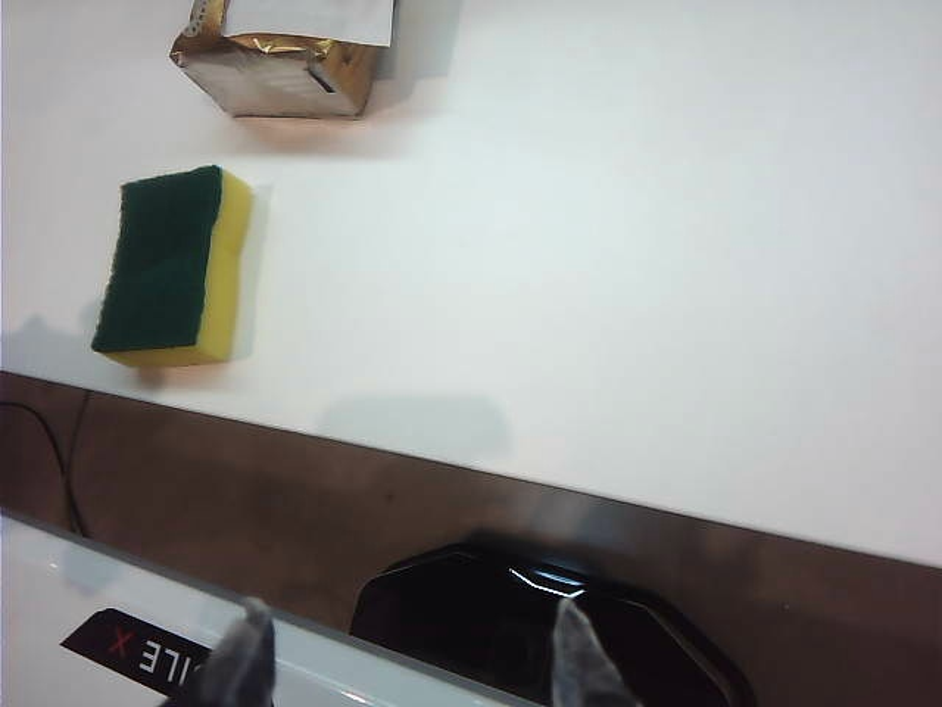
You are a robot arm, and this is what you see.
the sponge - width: 7.4 cm.
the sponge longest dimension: 10.7 cm.
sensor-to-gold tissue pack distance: 35.6 cm.
